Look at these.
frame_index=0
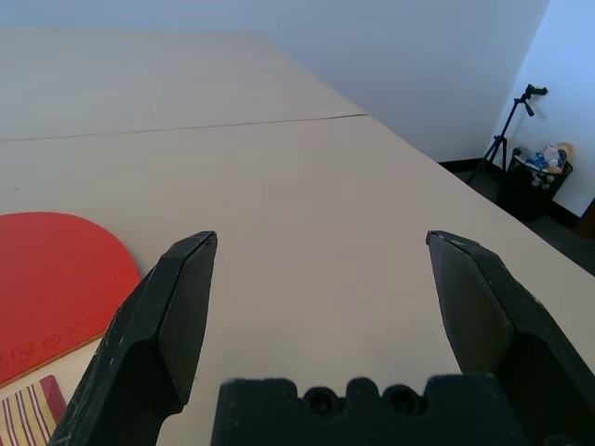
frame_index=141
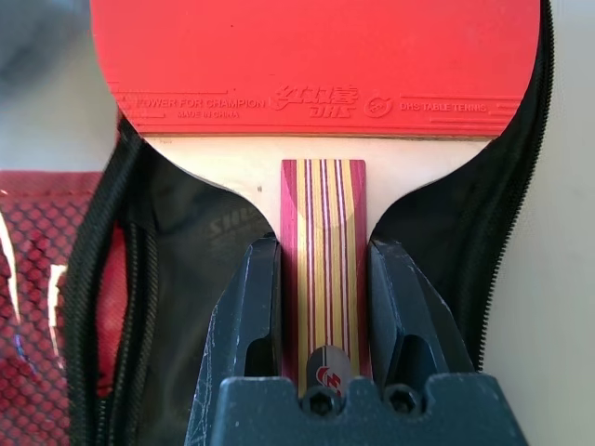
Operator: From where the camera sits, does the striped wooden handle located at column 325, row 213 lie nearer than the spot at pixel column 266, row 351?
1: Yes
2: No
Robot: 2
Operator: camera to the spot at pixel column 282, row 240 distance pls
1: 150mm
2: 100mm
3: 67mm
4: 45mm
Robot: 2
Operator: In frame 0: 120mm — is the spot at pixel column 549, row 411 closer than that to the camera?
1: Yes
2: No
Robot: 1
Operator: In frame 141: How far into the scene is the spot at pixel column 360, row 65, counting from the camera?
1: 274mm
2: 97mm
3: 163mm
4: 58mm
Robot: 2
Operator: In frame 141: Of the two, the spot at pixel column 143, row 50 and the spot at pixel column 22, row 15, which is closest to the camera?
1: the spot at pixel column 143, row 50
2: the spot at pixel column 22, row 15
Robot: 1
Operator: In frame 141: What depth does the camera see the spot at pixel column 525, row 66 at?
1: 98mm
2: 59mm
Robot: 1
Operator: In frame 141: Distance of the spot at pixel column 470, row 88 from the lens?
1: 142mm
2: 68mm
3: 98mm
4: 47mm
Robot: 3
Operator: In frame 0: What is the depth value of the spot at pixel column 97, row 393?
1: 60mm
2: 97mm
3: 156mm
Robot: 1
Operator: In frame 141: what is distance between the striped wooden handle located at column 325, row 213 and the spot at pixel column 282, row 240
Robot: 14mm.
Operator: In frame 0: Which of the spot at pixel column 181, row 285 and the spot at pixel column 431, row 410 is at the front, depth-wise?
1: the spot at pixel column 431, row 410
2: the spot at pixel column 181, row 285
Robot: 1
